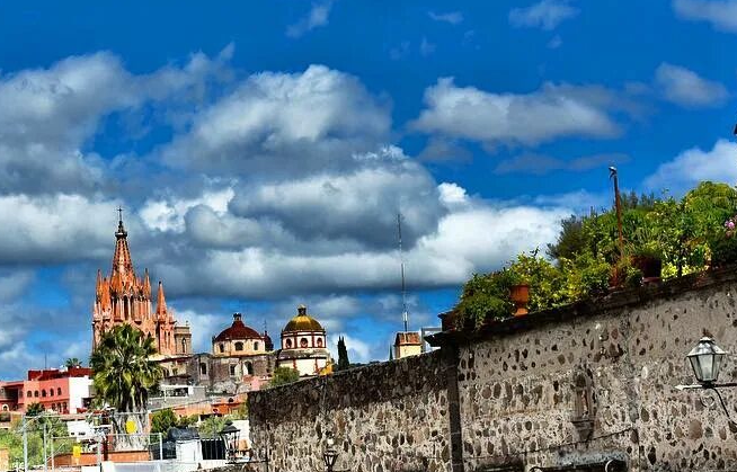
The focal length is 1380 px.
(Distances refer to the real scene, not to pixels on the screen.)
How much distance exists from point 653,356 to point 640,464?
120 cm

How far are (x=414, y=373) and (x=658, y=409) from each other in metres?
5.41

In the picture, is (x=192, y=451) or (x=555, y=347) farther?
(x=192, y=451)

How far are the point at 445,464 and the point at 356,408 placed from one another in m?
2.71

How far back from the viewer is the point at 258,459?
24.5 meters

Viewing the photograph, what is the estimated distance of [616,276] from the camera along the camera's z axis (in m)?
16.1

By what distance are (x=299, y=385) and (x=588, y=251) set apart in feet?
61.0

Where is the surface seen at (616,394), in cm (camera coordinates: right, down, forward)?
(278, 178, 1577)

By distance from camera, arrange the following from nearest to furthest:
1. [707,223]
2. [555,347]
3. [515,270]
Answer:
[555,347] < [707,223] < [515,270]

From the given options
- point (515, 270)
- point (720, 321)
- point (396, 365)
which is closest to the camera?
point (720, 321)

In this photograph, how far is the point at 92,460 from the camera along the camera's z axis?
43.5m

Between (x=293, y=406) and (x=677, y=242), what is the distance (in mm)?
10741

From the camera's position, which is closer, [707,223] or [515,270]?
[707,223]

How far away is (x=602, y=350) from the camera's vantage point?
16.0 meters

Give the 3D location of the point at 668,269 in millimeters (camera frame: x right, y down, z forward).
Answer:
(5354, 599, 25111)

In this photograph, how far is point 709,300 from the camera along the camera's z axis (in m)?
14.3

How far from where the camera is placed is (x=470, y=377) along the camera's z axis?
61.1ft

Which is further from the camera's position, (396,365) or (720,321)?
(396,365)

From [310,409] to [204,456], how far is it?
1386cm

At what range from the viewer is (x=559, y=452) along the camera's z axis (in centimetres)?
1664

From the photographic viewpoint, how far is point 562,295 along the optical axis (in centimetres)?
3445

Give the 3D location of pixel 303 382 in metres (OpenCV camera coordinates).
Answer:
(-1.06, 2.39, 22.69)

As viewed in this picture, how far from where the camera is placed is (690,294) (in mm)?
14582
